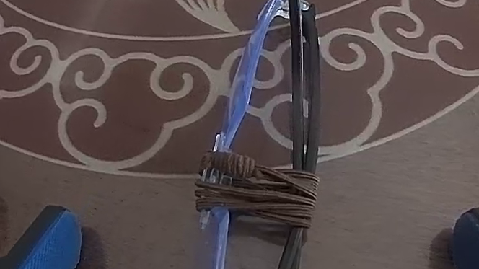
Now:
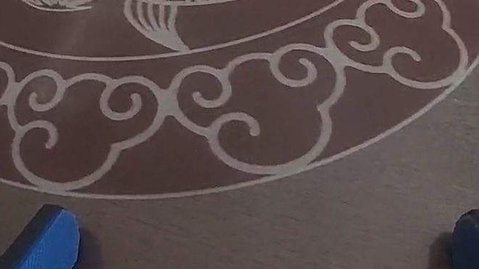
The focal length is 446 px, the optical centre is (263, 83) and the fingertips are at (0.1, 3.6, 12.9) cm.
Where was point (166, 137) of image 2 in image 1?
[219, 117]
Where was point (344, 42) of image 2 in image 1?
[390, 29]
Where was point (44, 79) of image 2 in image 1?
[90, 58]
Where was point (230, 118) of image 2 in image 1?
[282, 99]
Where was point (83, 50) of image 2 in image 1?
[130, 29]
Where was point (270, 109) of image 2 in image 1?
[321, 91]
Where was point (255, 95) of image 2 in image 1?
[306, 77]
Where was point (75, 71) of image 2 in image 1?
[122, 50]
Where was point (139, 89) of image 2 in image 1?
[190, 69]
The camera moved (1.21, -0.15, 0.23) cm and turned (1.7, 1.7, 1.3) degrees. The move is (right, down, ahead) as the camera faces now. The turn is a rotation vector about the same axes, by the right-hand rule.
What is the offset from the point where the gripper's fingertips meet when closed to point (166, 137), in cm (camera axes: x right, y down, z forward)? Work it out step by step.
Match in image 1: (219, 117)
Lens distortion: small
Without the rotation = (219, 117) rotated by (-1.7, -1.7, -1.3) degrees = (206, 132)
Parallax in x = 206 − 166 = 40 px
Pixels from centre = 206 − 263 = -57 px
Depth = (focal length × move right − pixels from centre × move ahead) ÷ parallax = (446 × 1.21 − (-57) × 0.23) ÷ 40 = (539.66 − (-13.11)) ÷ 40 = 552.77 ÷ 40 = 13.8 cm
Right of the camera = (x − centre x) × depth ÷ focal length = (166 − 263) × 13.8 ÷ 446 = -3.0 cm
Down from the camera = (y − centre y) × depth ÷ focal length = (137 − 83) × 13.8 ÷ 446 = 1.7 cm
Offset = (right, down, depth) − fingertips = (-3.0, 1.7, 13.8) − (0.1, 3.6, 12.9) = (-3.1, -1.9, 0.9) cm
Would the fingertips close on that exact spot? maybe
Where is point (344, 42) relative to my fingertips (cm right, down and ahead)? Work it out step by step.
Match in image 1: (390, 29)
Lens distortion: too large to triangulate
Estimated depth ≈ 15.3 cm
Right of the camera = (x − centre x) × depth ÷ focal length = (344 − 263) × 15.3 ÷ 446 = 2.8 cm
Down from the camera = (y − centre y) × depth ÷ focal length = (42 − 83) × 15.3 ÷ 446 = -1.4 cm
Offset = (right, down, depth) − fingertips = (2.8, -1.4, 15.3) − (0.1, 3.6, 12.9) = (2.7, -5.0, 2.4) cm
Would the fingertips close on that exact spot? no
